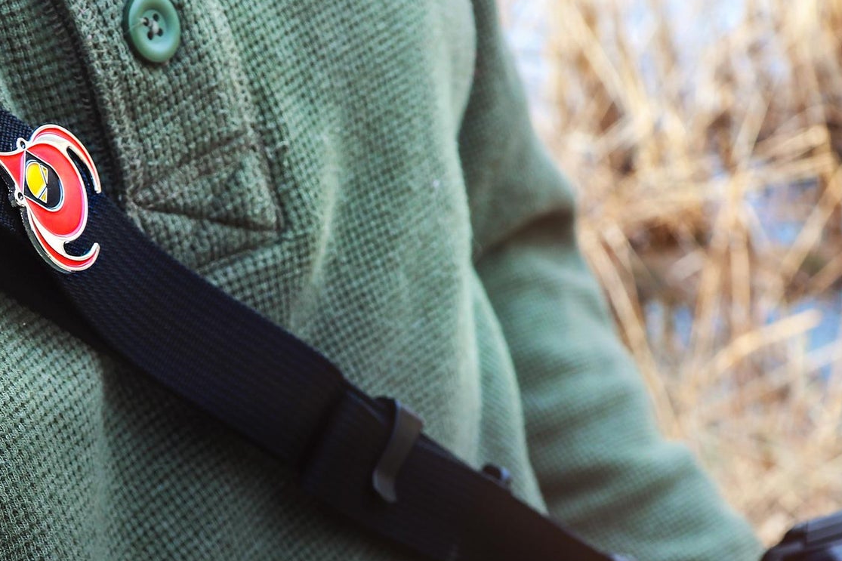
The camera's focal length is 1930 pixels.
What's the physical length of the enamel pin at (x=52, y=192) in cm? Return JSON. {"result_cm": 2.8}
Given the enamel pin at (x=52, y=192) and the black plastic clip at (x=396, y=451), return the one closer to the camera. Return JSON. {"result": "enamel pin"}
